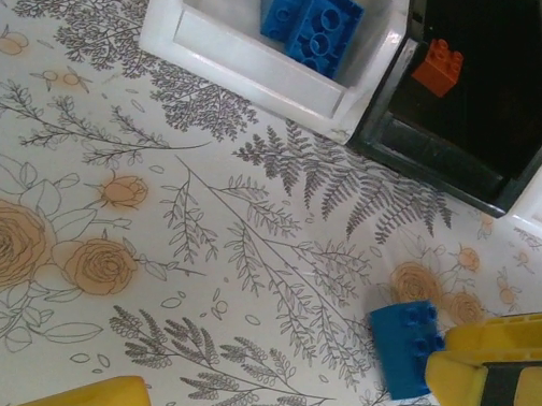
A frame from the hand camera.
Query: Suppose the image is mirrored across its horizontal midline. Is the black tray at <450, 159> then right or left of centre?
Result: right
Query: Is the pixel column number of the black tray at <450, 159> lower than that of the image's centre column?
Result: no
